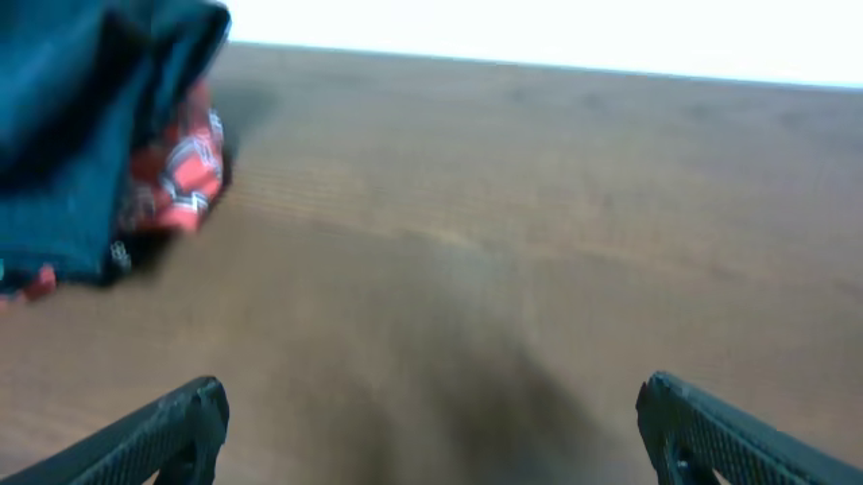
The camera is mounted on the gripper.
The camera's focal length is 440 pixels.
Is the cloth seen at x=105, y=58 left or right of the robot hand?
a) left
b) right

a)

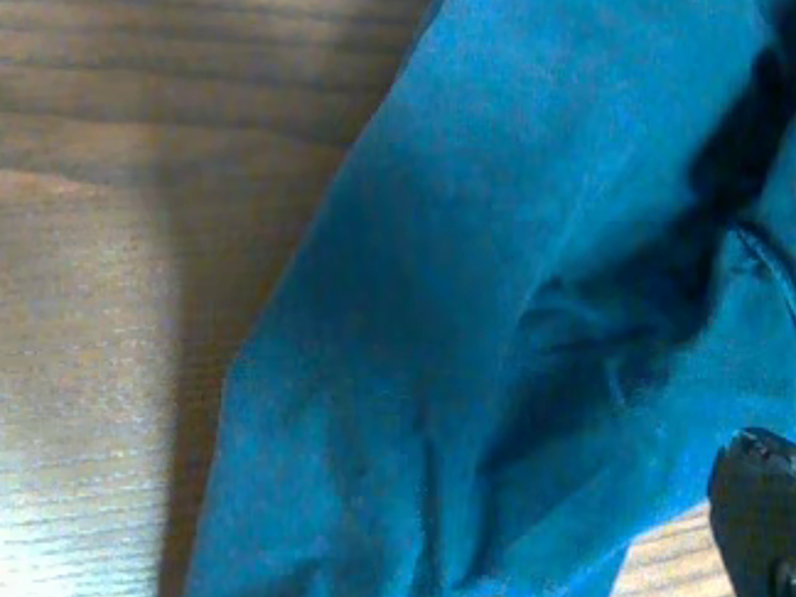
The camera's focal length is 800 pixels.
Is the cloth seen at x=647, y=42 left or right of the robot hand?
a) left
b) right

b)

